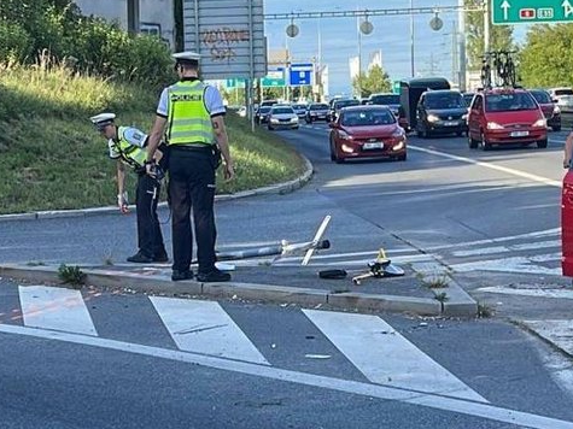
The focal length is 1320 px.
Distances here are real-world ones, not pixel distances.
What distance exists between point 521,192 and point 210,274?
12.9 m

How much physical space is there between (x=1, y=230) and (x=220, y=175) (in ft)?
24.5

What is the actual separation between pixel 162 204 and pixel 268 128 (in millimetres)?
44385

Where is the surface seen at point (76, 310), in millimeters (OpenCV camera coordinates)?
(-1771, 809, 11045)

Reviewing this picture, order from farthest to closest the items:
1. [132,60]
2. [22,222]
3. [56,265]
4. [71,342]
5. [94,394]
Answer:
[132,60] > [22,222] > [56,265] > [71,342] > [94,394]

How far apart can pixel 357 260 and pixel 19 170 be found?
11581mm

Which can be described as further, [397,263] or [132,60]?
[132,60]

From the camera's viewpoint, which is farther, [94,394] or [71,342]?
[71,342]

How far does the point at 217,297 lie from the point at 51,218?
10.1 m

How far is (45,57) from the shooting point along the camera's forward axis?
1247 inches

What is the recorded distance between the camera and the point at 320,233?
13041mm

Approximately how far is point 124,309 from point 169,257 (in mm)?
3367

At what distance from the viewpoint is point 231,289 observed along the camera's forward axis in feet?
37.6

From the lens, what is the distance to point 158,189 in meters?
13.3

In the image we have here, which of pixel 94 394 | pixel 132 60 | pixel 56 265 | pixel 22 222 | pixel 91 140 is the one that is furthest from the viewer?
pixel 132 60

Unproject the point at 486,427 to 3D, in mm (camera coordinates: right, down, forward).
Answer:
(1082, 1152, 7162)

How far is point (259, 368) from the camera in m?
8.71

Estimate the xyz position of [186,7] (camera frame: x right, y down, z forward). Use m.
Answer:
(-3.28, -6.77, 43.13)

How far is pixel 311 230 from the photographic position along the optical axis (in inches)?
717

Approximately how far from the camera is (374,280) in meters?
11.9

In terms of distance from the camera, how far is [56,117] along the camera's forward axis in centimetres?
2823

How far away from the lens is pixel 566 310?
10.8 m
